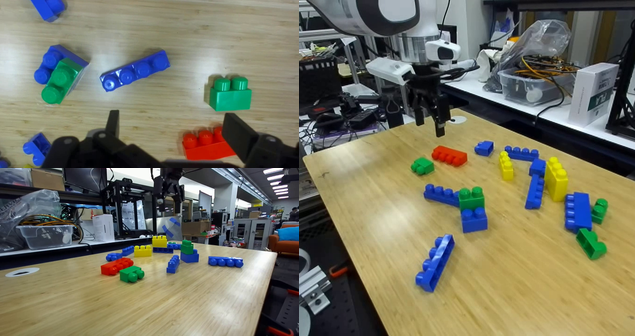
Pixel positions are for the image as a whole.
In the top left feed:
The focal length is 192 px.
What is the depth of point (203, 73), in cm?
38.0
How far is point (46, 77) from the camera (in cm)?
31.1
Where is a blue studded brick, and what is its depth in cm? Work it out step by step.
Location: (136, 69)
Opposite edges: (102, 84), (168, 58)
Apparent size = sqrt((168 - 102)**2 + (84 - 58)**2) = 71 px
Physical size ~ 12.3 cm
Distance from the camera = focal length * physical size / apparent size = 192 * 12.3 / 71 = 33.3 cm
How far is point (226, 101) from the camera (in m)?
0.362
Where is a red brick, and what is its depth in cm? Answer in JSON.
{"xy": [206, 151], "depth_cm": 40.7}
